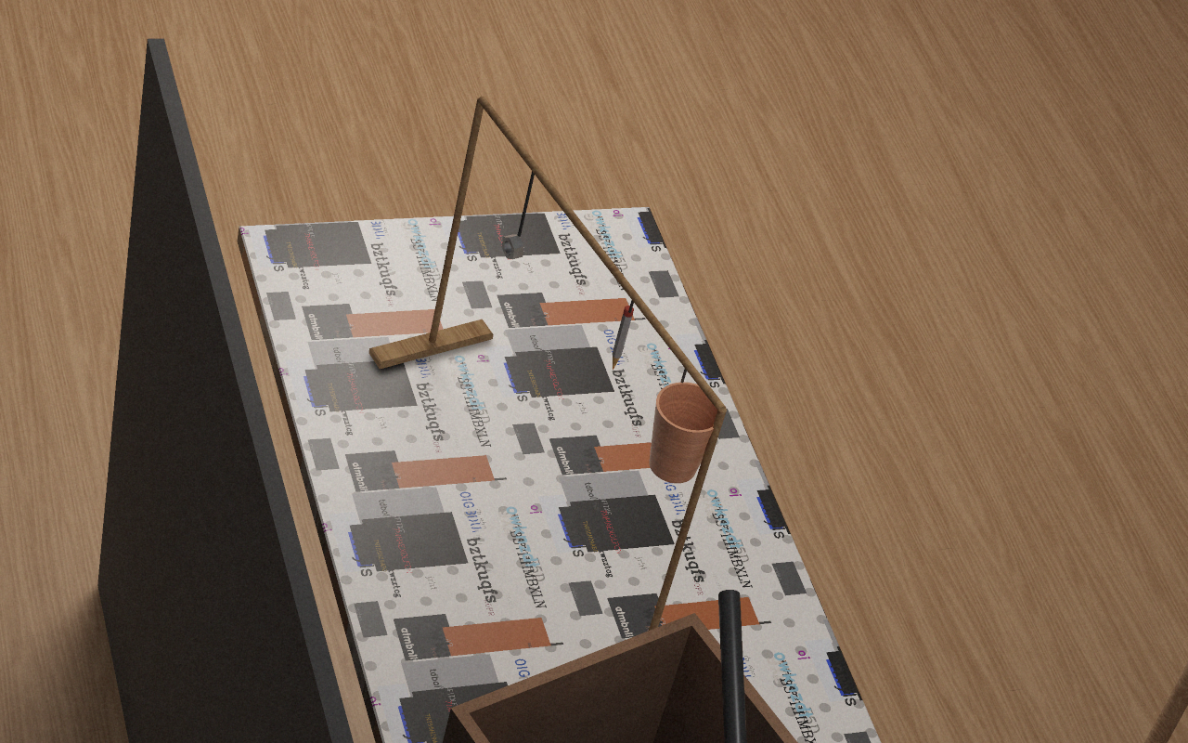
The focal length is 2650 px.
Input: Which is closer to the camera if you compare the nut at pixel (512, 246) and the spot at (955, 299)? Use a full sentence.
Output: Between the nut at pixel (512, 246) and the spot at (955, 299), the one closer to the camera is the nut at pixel (512, 246).
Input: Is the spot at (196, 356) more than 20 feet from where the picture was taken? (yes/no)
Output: No.
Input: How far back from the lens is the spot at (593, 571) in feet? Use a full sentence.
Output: From the look of it, the spot at (593, 571) is 10.1 feet from the camera.
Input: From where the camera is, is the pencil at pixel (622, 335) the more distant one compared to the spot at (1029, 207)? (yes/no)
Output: No.
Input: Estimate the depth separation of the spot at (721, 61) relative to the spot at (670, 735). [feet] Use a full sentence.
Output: Along the depth axis, the spot at (721, 61) lies beyond the spot at (670, 735) by 7.1 feet.
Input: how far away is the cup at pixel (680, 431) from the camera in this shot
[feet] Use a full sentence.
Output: The camera sees the cup at pixel (680, 431) at a depth of 9.0 feet.
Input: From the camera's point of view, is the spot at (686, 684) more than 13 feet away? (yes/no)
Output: No.
